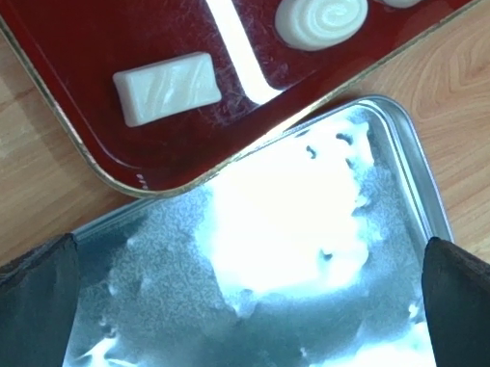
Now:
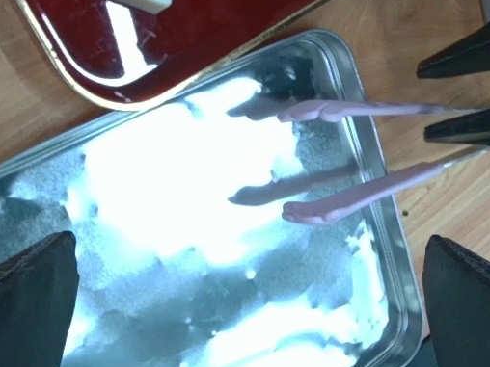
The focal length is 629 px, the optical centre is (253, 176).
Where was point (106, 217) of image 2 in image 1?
[148, 293]
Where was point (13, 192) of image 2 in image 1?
hidden
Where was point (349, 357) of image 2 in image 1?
out of view
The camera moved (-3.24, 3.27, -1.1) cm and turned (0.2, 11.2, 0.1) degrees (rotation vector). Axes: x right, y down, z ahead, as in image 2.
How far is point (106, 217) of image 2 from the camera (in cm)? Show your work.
Same point in image 1: (148, 293)
Lens distortion: small
With the camera's turn undone = (148, 293) rotated by (-0.2, -11.2, -0.1) degrees = (16, 302)
Shift in x = 16 - 106 = -90 px
Pixels from centre = 16 - 253 = -237 px
Depth = (focal length × move right - pixels from centre × move ahead) / shift = (629 × (-3.24) - (-237) × (-1.1)) / (-90) = (-2037.96 - 260.7) / (-90) = -2298.66 / (-90) = 25.5 cm
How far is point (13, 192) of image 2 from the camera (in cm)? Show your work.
Same point in image 1: hidden, so can't triangulate
Estimated depth ≈ 22.7 cm
